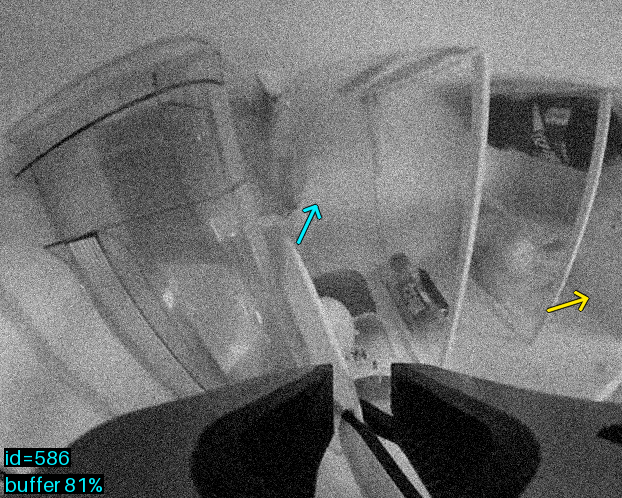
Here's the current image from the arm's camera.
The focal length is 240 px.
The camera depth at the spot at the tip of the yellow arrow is 28.9 centimeters.
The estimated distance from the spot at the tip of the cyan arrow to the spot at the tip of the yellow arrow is 61.1 centimeters.
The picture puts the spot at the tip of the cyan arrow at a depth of 44.9 centimeters.
